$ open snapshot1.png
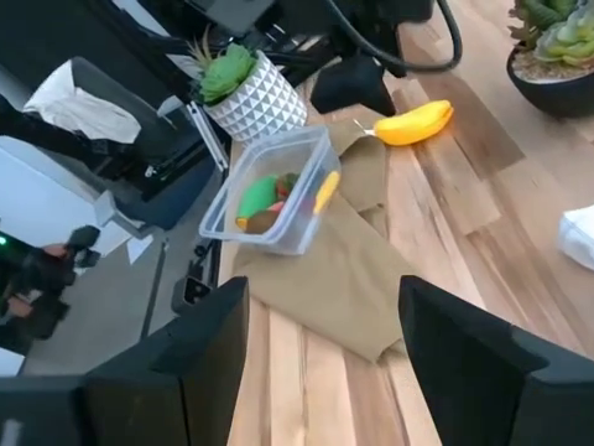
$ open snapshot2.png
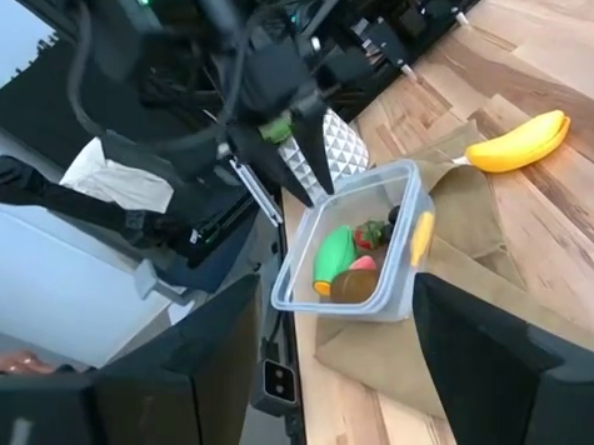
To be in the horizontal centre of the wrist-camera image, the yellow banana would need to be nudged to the left.
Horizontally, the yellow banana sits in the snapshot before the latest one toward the right.
